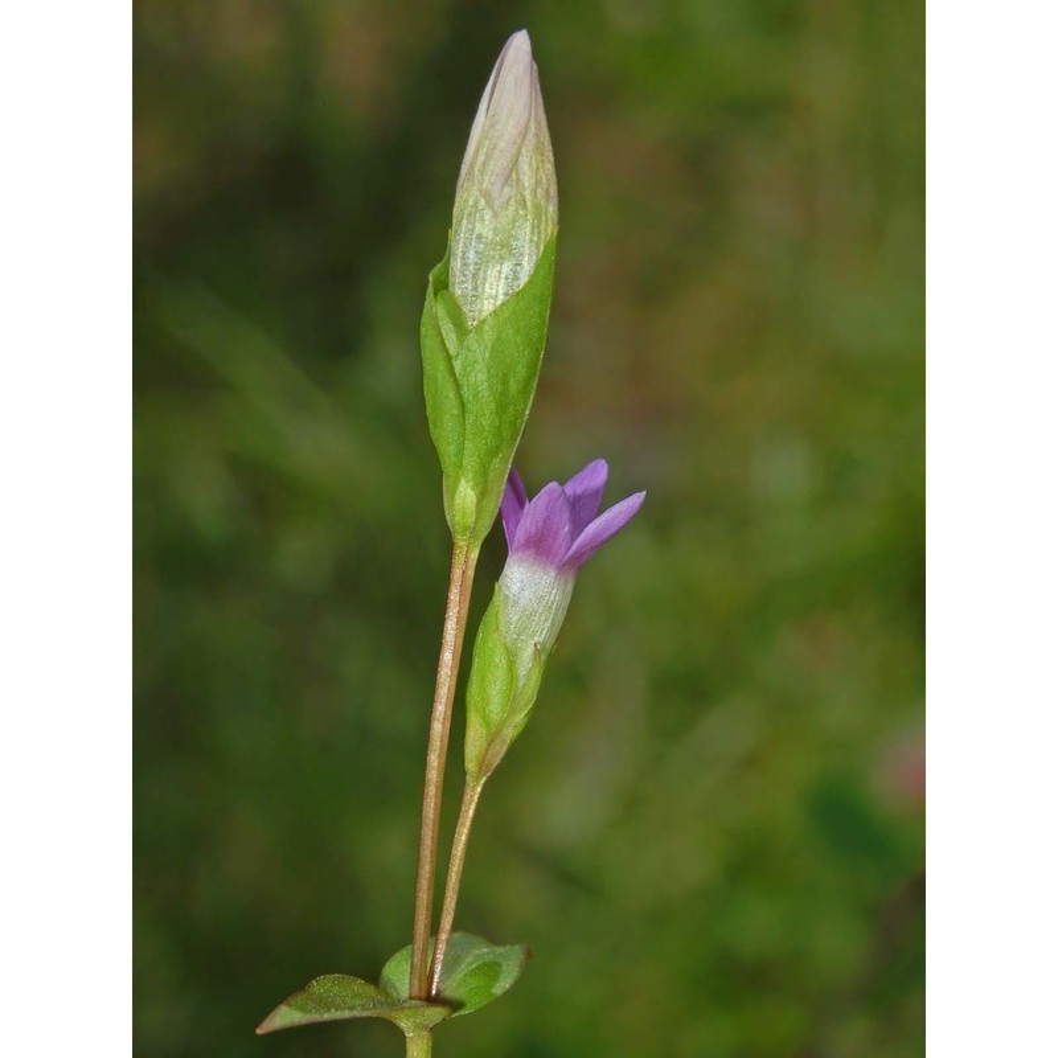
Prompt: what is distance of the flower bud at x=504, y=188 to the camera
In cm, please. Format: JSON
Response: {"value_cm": 12.2}

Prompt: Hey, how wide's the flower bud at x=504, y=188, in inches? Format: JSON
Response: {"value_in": 0.2}

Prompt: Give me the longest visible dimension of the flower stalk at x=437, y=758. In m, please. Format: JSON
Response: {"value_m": 0.026}

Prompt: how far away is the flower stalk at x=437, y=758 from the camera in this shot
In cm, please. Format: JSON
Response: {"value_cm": 11.9}

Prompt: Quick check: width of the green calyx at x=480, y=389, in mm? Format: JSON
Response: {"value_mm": 6}

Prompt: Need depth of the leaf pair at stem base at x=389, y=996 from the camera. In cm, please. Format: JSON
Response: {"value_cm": 12.5}

